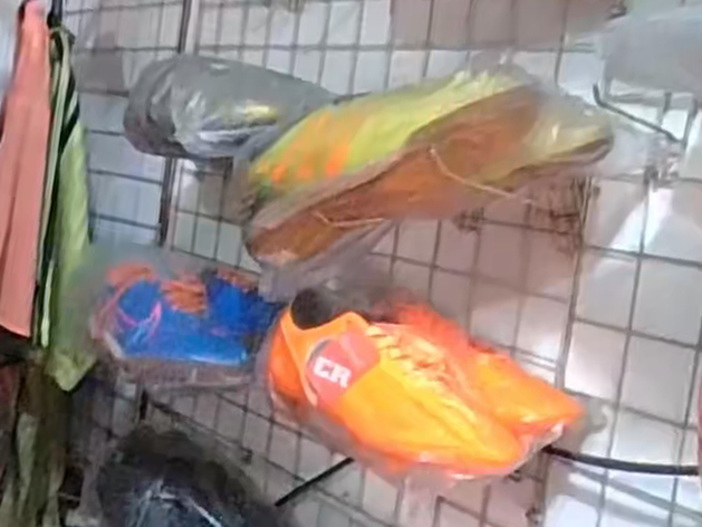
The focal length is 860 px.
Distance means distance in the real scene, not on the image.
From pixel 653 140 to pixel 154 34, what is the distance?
764mm

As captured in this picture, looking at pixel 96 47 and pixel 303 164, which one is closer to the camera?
pixel 303 164

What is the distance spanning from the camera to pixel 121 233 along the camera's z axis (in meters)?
1.24

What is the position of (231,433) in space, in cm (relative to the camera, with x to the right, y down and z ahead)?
(-14.1, 20.1, 102.3)

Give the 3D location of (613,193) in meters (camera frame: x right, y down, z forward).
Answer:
(0.206, -0.055, 0.669)

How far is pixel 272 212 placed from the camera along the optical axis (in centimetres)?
64.4

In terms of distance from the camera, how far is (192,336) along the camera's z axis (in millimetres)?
796

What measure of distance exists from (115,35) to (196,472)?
678mm

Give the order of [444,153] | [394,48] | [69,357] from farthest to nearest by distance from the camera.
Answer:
[69,357], [394,48], [444,153]

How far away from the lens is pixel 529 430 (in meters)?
0.62

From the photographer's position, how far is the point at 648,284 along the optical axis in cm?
65.0

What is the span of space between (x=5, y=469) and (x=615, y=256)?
776mm

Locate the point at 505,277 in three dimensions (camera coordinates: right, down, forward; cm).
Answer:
(13.4, 1.2, 74.3)

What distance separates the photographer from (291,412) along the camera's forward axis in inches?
26.94

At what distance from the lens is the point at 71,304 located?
99.9 centimetres

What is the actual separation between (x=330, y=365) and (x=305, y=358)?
26 millimetres

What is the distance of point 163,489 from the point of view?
2.818 feet

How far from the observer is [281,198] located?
633mm

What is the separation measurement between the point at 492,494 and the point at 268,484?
1.033 feet

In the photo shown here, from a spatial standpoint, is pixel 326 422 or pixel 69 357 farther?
pixel 69 357

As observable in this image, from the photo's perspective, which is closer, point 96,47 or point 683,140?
point 683,140

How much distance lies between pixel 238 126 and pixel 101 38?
65.1cm

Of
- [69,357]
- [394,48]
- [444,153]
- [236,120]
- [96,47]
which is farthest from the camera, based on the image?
[96,47]
